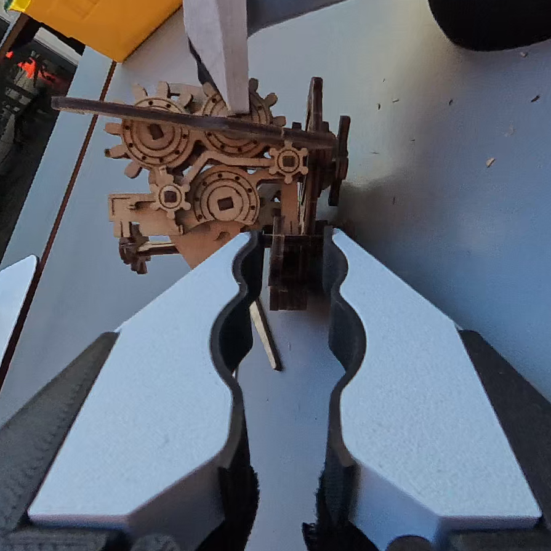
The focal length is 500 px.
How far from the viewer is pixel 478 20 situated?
0.155m

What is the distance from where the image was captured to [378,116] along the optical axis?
190 millimetres

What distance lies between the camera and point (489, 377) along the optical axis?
0.083 m

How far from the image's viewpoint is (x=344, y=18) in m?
0.235

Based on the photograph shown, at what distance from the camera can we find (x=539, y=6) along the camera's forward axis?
13.9 centimetres

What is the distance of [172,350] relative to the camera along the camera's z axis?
92 millimetres

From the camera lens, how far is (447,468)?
0.224 feet

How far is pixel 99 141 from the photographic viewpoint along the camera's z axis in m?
0.473
